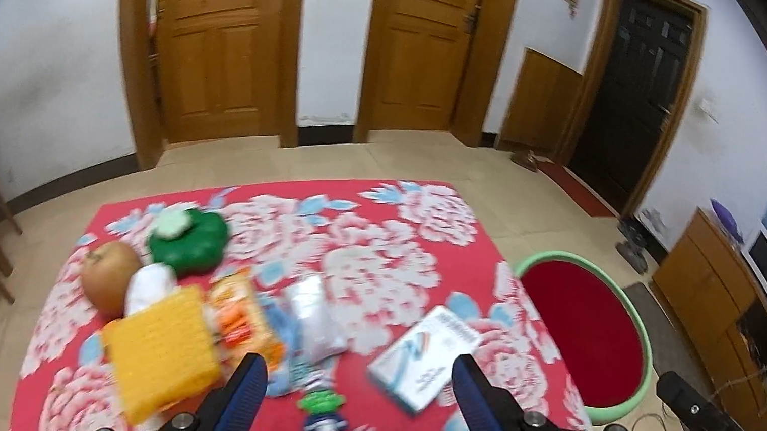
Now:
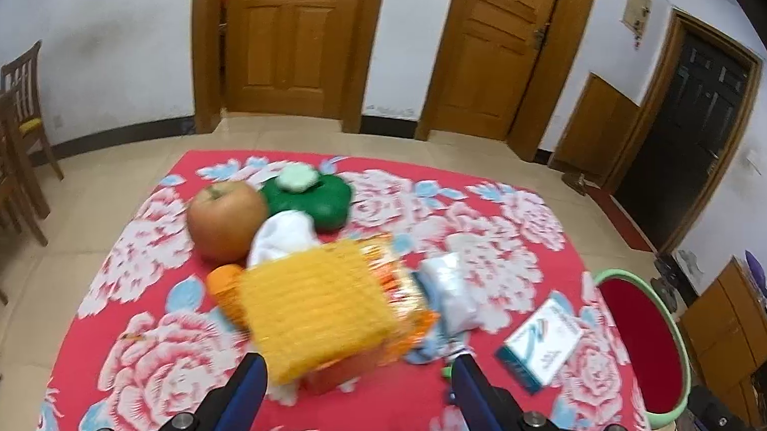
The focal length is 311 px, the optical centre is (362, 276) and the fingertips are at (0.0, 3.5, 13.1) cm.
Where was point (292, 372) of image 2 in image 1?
[139, 415]
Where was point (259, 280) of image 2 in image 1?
[119, 335]
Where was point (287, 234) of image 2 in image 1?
[146, 288]
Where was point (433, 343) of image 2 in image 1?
[284, 376]
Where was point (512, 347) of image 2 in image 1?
[377, 370]
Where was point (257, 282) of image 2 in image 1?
[118, 337]
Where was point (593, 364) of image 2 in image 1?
[506, 370]
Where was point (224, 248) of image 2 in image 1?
[111, 305]
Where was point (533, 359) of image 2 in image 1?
[404, 381]
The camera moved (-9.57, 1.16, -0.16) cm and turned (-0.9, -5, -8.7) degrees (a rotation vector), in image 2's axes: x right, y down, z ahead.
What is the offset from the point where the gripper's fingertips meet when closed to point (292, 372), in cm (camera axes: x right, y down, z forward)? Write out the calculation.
Same point in image 1: (139, 415)
Lens distortion: too large to triangulate
Depth by eye ≈ 14.9 cm
Right of the camera ≈ -3.6 cm
Down from the camera ≈ 4.8 cm
Offset = (right, down, depth) − fingertips = (-3.6, 4.8, 14.9) − (0.0, 3.5, 13.1) = (-3.6, 1.3, 1.8) cm
Between the fingers? no
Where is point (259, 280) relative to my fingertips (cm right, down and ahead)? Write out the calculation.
Same point in image 1: (119, 335)
Lens distortion: too large to triangulate
Depth by eye ≈ 18.0 cm
Right of the camera ≈ -6.2 cm
Down from the camera ≈ 0.2 cm
Offset = (right, down, depth) − fingertips = (-6.2, 0.2, 18.0) − (0.0, 3.5, 13.1) = (-6.2, -3.3, 4.9) cm
Between the fingers? no
